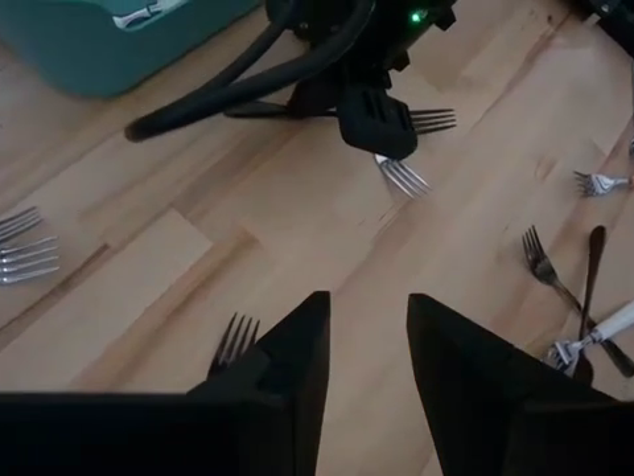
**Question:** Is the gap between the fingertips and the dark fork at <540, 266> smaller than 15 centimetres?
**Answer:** nope

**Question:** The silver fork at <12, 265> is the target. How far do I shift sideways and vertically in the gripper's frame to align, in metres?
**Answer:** left by 0.226, down by 0.054

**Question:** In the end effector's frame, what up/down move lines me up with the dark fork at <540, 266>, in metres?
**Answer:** down by 0.105

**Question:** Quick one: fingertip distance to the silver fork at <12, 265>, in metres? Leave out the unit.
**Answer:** 0.282

